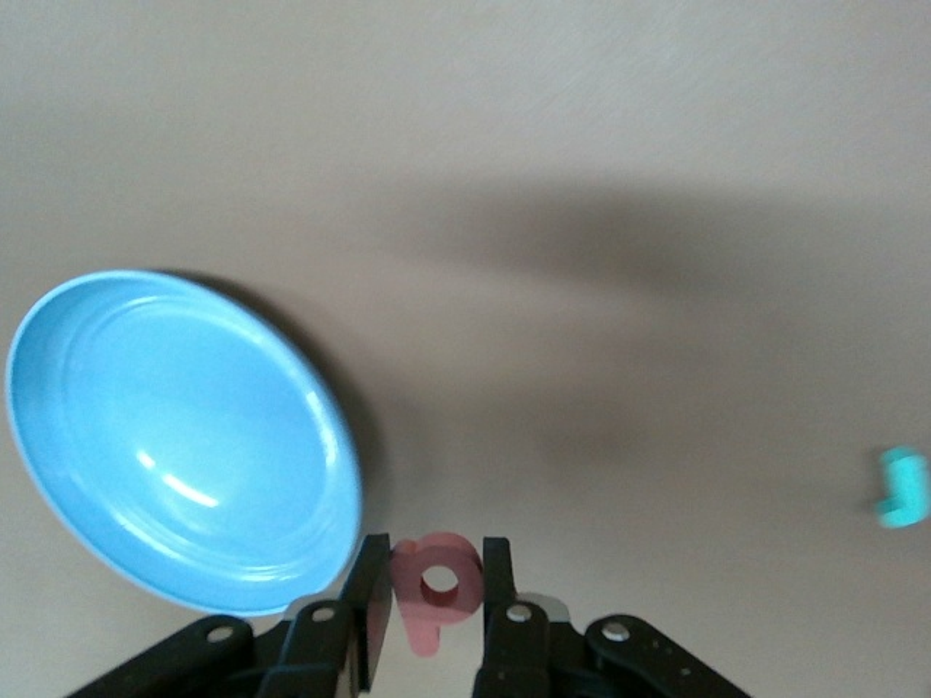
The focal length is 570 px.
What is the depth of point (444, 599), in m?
0.151
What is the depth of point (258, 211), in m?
0.249
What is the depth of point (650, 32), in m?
0.192
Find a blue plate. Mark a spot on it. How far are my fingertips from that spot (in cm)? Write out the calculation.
Where the fingertips would meet: pixel (434, 568), depth ≈ 16.4 cm
Blue plate: pixel (179, 435), depth ≈ 30.0 cm
Forward = object depth − fingertip depth = 30.0 − 16.4 = 13.6 cm
Right of the fingertips ≈ -14.5 cm
Down from the fingertips ≈ -1.9 cm
Total distance = √(forward² + right² + down²) = √(13.6² + (-14.5)² + (-1.9)²) = 20.0 cm
